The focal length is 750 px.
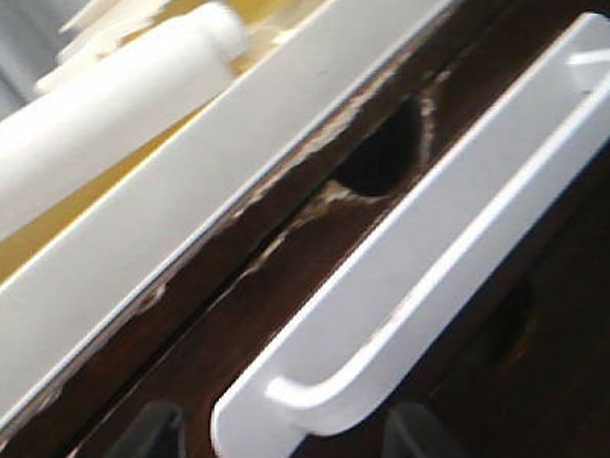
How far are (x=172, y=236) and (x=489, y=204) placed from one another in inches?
4.16

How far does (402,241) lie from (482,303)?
0.147ft

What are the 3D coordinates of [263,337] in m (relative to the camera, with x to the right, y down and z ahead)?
(-0.012, 0.033, 0.225)

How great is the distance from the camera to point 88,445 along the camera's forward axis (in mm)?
201

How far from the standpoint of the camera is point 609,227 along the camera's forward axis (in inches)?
11.54

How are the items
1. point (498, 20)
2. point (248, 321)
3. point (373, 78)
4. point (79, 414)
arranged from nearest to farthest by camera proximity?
point (79, 414) → point (248, 321) → point (373, 78) → point (498, 20)

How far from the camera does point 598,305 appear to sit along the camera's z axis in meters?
0.291

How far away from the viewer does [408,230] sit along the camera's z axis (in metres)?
0.241

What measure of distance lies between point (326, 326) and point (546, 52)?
0.130 meters

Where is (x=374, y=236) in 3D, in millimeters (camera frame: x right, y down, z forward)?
(22, 2, 236)

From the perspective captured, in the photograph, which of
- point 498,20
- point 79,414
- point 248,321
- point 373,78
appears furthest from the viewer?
point 498,20

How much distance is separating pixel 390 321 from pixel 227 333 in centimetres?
4.9

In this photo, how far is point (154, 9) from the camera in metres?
0.277

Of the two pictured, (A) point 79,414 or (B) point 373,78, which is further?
(B) point 373,78

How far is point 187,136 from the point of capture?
0.221 m

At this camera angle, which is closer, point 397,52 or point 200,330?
point 200,330

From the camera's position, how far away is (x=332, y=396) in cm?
20.5

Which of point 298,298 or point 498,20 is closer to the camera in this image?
point 298,298

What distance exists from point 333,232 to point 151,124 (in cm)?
6.5

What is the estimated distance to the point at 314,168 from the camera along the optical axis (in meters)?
0.232

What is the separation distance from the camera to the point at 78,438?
200 millimetres

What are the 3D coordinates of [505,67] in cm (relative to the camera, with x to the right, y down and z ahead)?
(7.1, -5.7, 26.8)

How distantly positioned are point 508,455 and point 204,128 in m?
0.159
